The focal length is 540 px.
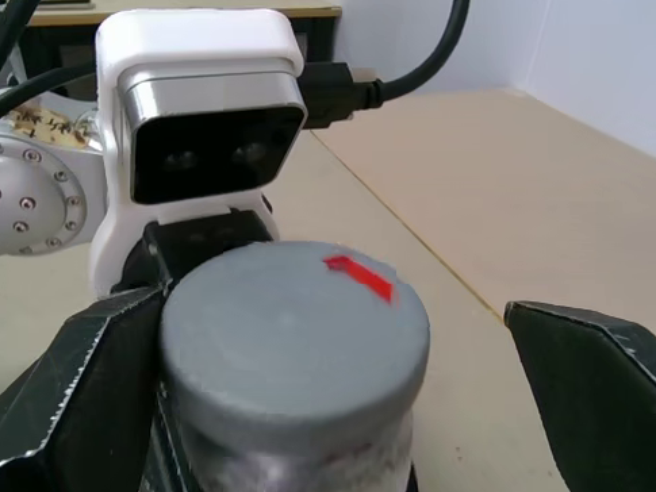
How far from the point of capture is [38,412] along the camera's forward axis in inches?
2.30

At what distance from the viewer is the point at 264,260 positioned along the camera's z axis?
107 mm

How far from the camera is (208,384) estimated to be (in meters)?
0.078

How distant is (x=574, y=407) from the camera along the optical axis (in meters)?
0.082

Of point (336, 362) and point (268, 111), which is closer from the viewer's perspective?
point (336, 362)

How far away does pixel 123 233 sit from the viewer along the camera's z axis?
0.148 meters

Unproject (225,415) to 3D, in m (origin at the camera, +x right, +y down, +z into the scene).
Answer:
(-0.015, 0.025, 0.077)

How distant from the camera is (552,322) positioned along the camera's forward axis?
0.088 m

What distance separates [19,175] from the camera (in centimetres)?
19.0

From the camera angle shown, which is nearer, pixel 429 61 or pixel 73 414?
pixel 73 414

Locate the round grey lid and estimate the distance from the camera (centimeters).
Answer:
(295, 325), 8.9 centimeters

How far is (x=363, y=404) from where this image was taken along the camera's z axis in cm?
7.9

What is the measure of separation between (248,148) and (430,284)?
12.46 inches

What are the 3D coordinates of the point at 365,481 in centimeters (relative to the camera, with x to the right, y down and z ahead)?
(0.6, 3.9, 8.8)

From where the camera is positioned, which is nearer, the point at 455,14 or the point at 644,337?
the point at 644,337

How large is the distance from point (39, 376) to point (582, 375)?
0.074 meters

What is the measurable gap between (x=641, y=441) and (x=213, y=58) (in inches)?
4.04
